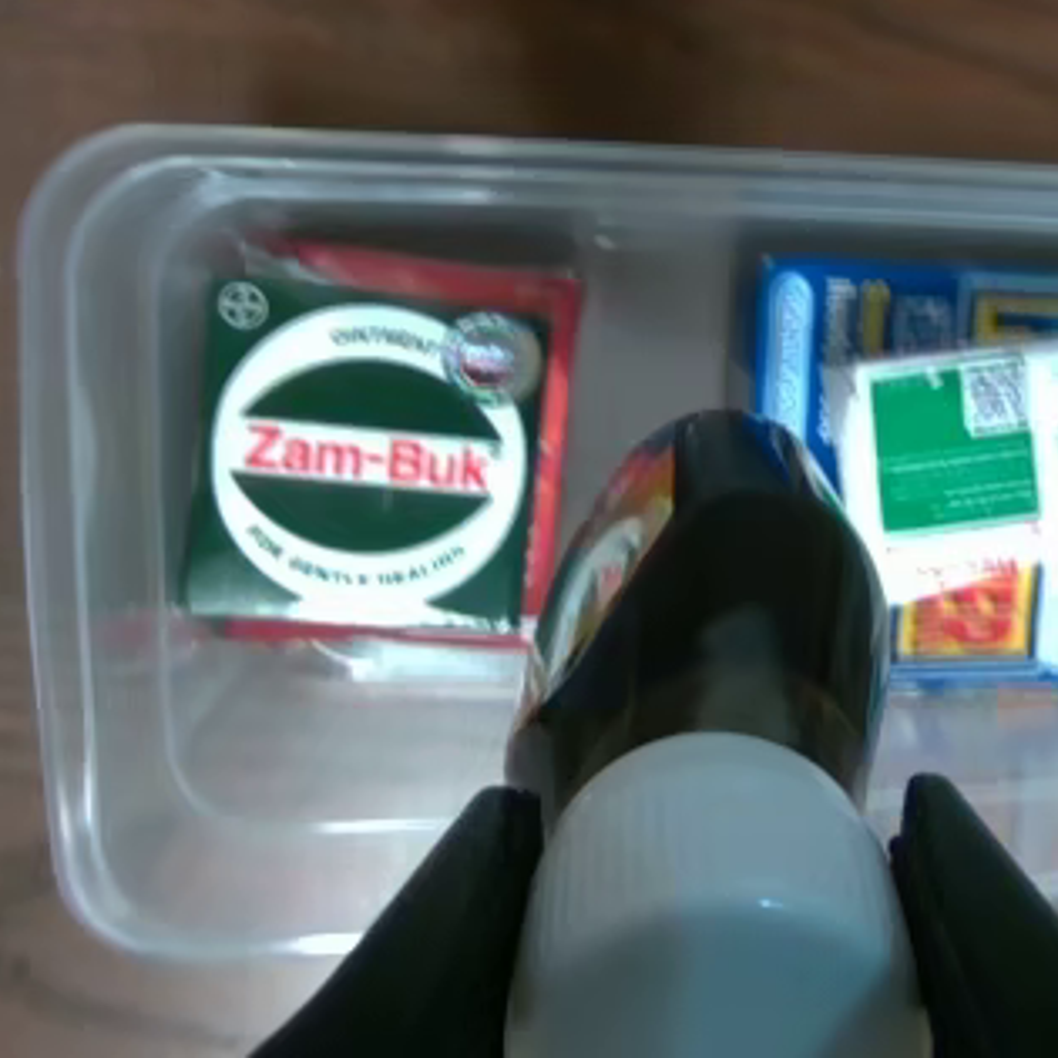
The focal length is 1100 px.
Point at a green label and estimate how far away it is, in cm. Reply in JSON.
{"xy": [948, 414], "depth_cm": 22.7}
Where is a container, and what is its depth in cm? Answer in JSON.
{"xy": [267, 770], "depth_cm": 27.1}
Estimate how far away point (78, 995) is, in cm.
27.2
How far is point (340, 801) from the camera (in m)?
0.276
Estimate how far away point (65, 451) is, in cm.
16.1
